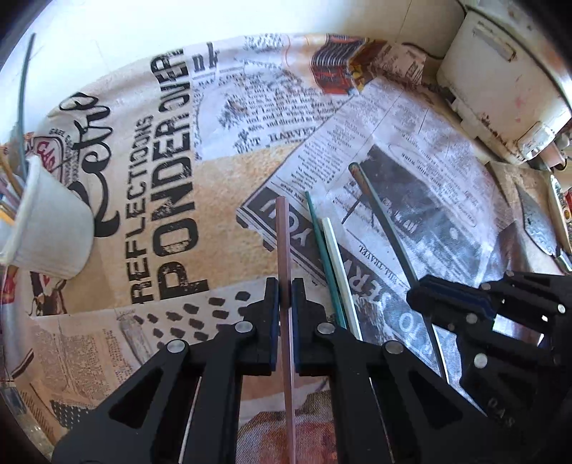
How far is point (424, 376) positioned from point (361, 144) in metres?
0.20

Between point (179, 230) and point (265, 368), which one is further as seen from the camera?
point (179, 230)

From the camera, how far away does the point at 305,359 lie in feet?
0.22

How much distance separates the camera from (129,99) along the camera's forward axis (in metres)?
0.20

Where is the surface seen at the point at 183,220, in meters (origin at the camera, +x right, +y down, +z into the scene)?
(-0.081, -0.008, 0.160)

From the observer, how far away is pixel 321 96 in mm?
221

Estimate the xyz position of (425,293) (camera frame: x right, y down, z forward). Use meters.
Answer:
(0.080, 0.036, 0.104)

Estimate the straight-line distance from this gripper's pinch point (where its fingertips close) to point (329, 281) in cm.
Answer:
3.6

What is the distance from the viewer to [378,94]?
23.6 cm

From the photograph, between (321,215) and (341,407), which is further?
(321,215)

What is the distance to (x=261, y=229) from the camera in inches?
6.38

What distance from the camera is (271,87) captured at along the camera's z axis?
223mm

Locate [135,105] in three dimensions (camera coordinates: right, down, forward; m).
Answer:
(-0.201, -0.165, 0.205)

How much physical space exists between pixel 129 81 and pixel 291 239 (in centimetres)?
27.1

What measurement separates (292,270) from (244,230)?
4.6cm

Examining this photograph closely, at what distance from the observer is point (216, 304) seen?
0.463 feet

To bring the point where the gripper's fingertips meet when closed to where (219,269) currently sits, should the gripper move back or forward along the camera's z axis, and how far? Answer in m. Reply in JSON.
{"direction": "forward", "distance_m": 0.019}

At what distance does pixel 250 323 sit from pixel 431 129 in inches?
11.92

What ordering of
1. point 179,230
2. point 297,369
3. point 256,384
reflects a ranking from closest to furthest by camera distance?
point 297,369
point 256,384
point 179,230

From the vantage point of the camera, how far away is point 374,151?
19.5cm

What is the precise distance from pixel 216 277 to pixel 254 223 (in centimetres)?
4.8

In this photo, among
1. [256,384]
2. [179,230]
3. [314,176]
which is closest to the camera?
[256,384]

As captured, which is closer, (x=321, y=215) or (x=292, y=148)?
(x=321, y=215)

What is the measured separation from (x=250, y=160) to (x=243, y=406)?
198 millimetres

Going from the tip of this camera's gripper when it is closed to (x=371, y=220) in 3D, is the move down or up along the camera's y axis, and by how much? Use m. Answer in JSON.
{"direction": "up", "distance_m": 0.043}

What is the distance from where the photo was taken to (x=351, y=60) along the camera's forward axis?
25.6 centimetres

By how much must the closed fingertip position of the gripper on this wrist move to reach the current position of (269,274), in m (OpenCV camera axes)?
(-0.011, -0.004, 0.021)
